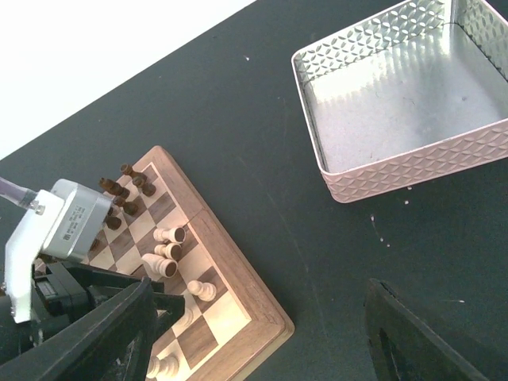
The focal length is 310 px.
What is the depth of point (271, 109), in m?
0.384
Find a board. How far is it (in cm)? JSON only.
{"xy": [236, 329], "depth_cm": 24.6}
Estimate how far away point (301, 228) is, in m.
0.291
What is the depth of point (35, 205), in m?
0.170
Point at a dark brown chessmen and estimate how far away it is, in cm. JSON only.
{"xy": [147, 188], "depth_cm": 35.9}
